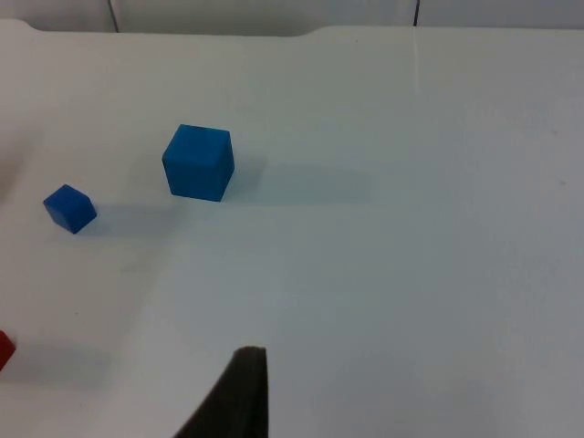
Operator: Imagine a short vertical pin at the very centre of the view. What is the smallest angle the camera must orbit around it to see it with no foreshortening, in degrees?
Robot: 48 degrees.
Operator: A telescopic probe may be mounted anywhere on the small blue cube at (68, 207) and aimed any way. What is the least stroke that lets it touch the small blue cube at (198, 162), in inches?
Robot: 2.7 inches.
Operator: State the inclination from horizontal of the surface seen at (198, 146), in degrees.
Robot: 1 degree.
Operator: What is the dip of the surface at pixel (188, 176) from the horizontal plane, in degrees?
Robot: 87 degrees.
